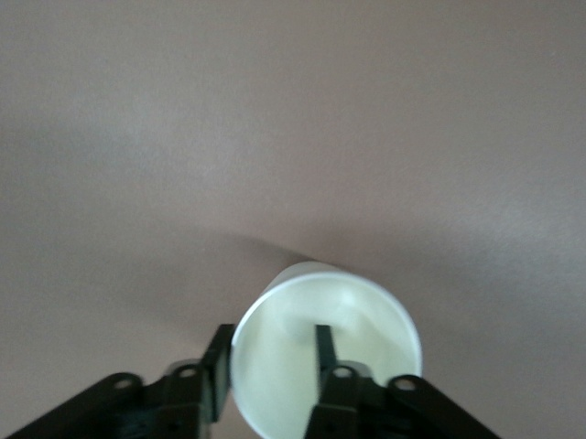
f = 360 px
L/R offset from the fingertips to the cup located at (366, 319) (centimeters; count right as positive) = 5
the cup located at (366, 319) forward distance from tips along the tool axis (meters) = 0.03
